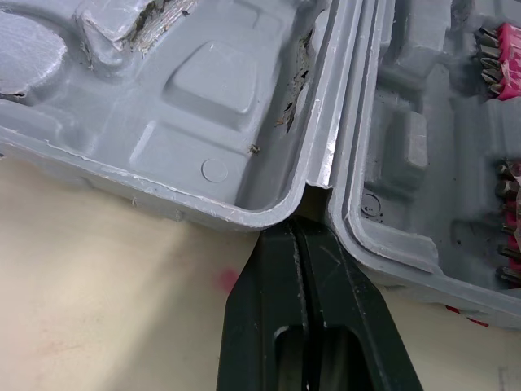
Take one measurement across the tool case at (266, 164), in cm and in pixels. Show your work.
Physical size ~ 14.7 cm
Opposite edges: (37, 164), (496, 164)
Size in pixels = 496 - 37 = 459 px
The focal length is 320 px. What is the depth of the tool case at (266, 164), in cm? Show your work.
Depth = focal length * physical size / size in pixels = 320 * 14.7 / 459 = 10.2 cm
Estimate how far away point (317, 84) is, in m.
0.095
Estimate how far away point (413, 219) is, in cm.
10.9
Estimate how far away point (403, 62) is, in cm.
13.3
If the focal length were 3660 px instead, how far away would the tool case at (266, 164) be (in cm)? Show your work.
Depth = focal length * physical size / size in pixels = 3660 * 14.7 / 459 = 117.2 cm
